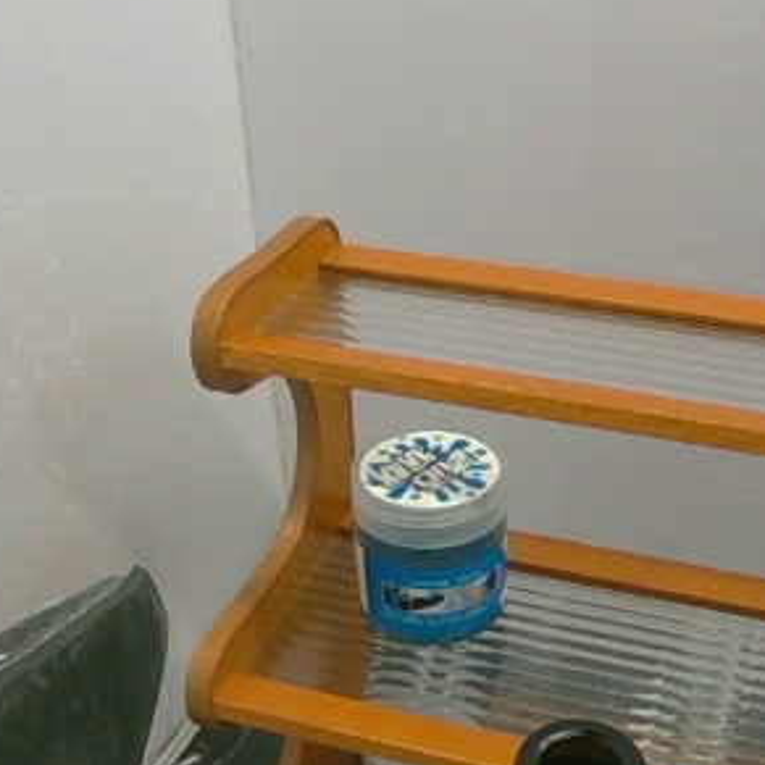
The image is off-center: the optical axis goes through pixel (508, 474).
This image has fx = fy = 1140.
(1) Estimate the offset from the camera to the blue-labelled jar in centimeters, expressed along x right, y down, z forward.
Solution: (-3.3, 0.8, 44.9)
